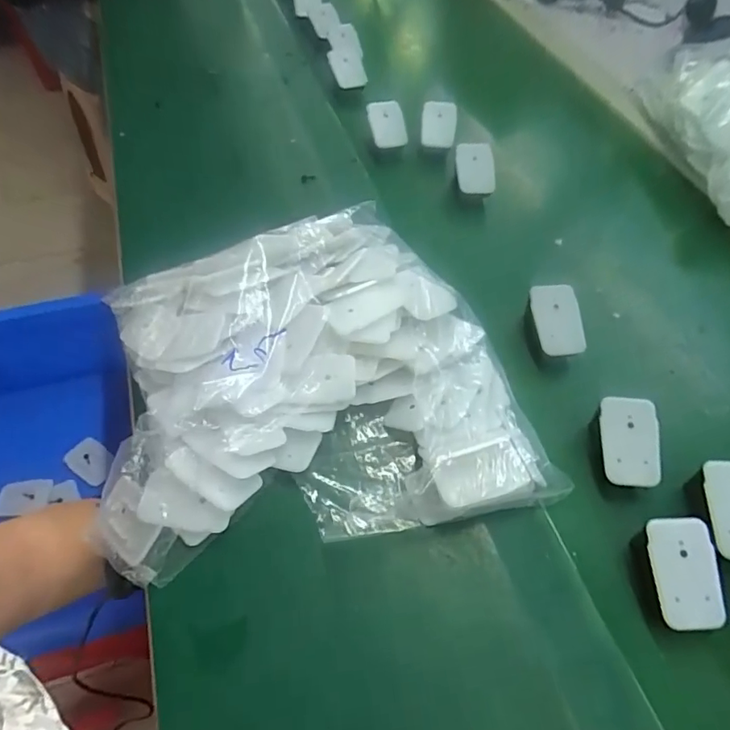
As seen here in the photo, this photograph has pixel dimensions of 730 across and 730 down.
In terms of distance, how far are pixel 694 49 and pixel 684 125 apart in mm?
102

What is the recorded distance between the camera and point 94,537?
38.6 cm

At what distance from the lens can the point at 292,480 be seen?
1.326 ft

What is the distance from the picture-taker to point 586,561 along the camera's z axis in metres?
0.40

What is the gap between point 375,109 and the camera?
635mm

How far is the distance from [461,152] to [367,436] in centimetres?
35.3

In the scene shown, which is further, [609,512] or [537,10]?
[537,10]

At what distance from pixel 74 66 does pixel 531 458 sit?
1220 millimetres

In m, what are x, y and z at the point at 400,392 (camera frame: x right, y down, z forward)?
(0.030, 0.024, 0.433)

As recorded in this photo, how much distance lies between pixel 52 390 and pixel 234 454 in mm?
441

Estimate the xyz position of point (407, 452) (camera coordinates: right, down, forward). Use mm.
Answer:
(34, 71, 412)

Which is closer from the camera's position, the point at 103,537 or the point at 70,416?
the point at 103,537

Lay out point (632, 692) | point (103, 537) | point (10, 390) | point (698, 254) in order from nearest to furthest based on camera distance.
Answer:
point (632, 692), point (103, 537), point (698, 254), point (10, 390)

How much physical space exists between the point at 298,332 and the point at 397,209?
13.52 inches

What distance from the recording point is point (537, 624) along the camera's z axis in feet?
1.20

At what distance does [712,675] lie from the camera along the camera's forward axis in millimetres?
352

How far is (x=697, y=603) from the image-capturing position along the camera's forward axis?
33.9cm

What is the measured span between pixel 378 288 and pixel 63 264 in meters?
1.29

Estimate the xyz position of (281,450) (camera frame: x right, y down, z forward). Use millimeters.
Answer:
(-66, 68, 400)

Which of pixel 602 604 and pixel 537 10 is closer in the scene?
pixel 602 604

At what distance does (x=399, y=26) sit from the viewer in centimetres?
130.9

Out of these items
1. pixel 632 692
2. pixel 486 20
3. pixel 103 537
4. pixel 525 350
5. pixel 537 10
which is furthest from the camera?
pixel 486 20

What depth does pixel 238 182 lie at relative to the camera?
1192mm
